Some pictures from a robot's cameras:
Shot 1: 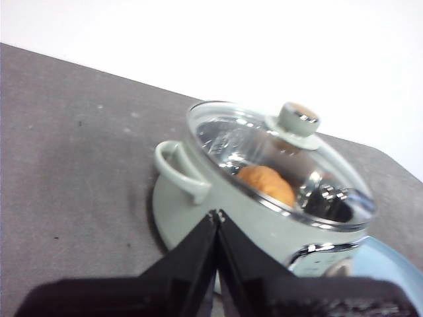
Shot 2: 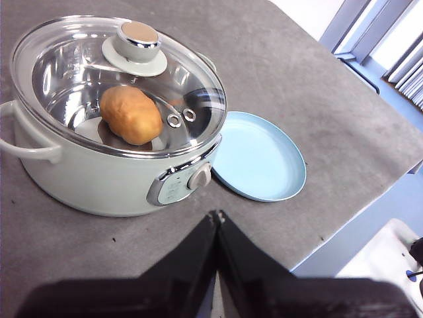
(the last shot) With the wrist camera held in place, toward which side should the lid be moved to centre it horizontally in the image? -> right
